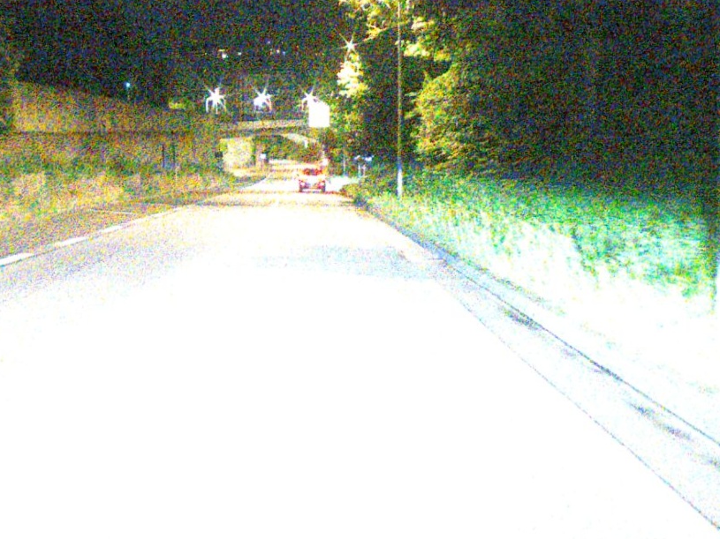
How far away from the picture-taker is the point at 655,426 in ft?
28.6

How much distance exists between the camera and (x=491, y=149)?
37867mm

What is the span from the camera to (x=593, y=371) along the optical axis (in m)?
11.2

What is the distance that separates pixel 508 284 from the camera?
58.3 ft

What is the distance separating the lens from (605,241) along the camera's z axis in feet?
64.6

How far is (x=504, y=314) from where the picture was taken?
1561 centimetres

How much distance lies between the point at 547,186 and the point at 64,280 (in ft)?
42.9

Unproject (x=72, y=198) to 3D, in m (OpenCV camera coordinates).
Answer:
(-10.66, -2.50, 52.63)

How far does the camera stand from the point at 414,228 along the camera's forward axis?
110 feet

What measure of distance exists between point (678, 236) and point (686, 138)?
4.32 meters

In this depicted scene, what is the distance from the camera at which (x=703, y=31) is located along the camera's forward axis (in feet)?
65.0

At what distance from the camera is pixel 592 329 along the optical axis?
12.5 m

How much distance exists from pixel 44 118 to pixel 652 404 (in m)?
55.7

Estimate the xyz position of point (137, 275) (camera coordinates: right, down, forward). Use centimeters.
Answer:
(-321, 9, 2057)

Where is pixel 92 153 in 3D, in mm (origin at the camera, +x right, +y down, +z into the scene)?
(-14342, -5925, 75938)

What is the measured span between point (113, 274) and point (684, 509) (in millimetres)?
14597
